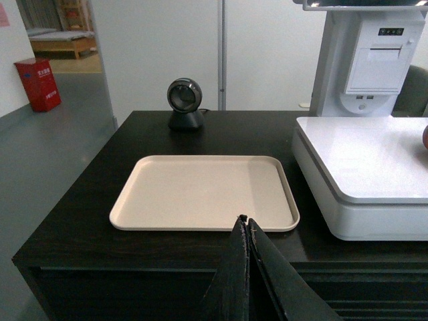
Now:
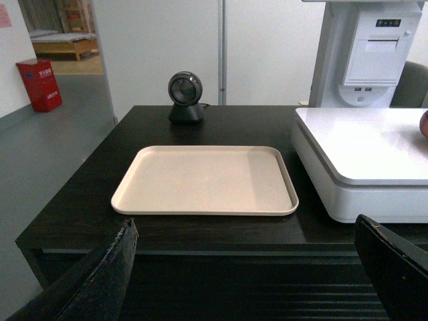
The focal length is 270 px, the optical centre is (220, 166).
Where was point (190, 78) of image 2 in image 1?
[190, 85]
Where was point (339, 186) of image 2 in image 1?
[341, 203]
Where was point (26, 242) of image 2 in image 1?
[23, 260]
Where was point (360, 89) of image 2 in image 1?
[361, 97]
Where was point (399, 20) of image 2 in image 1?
[402, 29]
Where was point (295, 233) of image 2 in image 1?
[296, 250]
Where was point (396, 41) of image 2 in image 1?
[399, 50]
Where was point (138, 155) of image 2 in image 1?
[137, 166]
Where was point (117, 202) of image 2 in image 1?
[115, 217]
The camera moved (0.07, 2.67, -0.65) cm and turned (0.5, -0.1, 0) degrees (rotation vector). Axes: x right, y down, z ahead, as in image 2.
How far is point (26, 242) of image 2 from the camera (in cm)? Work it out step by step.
Match in image 1: (23, 260)
Lens distortion: small
Corrected for the turn = (23, 260) rotated by (-0.5, 0.1, 0) degrees = (23, 263)
Disparity in y = 263 - 242 = 21 px
Pixels from centre = 263 - 166 = 97 px
Depth = (focal length * move down - pixels from centre * move ahead) / disparity = (270 * 2.67 - 97 * (-0.65)) / 21 = (720.9 - (-63.05)) / 21 = 783.95 / 21 = 37.3 cm
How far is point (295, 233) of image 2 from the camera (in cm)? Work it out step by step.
Match in image 1: (296, 250)
Lens distortion: small
Corrected for the turn = (296, 250) rotated by (-0.5, 0.1, 0) degrees = (297, 253)
Disparity in y = 253 - 233 = 20 px
Pixels from centre = 253 - 166 = 87 px
Depth = (focal length * move down - pixels from centre * move ahead) / disparity = (270 * 2.67 - 87 * (-0.65)) / 20 = (720.9 - (-56.55)) / 20 = 777.45 / 20 = 38.9 cm
